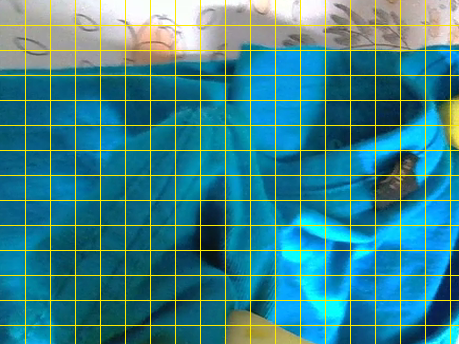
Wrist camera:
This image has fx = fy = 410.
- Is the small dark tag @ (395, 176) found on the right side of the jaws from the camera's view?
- yep
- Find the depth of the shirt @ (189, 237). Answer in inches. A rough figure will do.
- around 3 inches
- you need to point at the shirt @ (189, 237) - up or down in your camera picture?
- up
